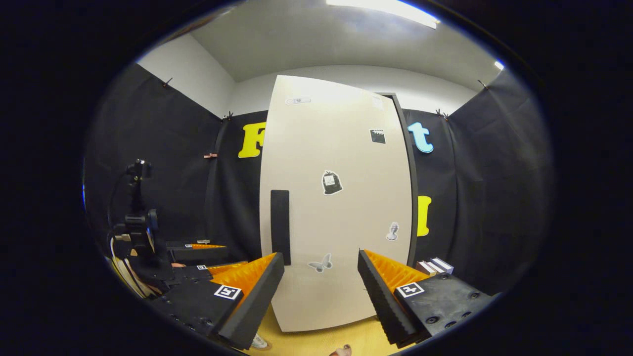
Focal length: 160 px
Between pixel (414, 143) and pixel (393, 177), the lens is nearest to pixel (393, 177).
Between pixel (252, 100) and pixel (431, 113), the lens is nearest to pixel (431, 113).
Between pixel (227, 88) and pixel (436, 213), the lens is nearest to pixel (436, 213).
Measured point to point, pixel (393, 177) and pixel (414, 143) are 0.740 meters apart.
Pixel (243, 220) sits 0.881 meters from the camera.
